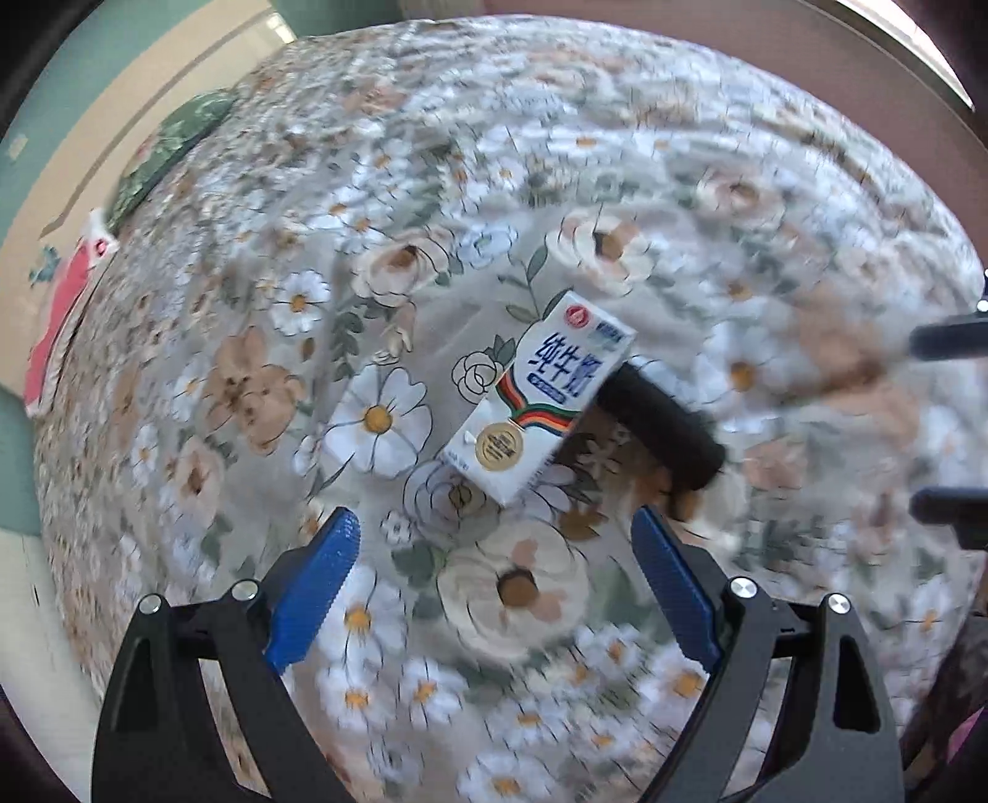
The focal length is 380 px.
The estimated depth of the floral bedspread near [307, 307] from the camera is 30 cm.
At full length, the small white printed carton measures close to 12 cm.
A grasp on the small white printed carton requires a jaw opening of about 5 cm.
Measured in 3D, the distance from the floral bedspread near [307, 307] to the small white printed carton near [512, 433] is 23 cm.
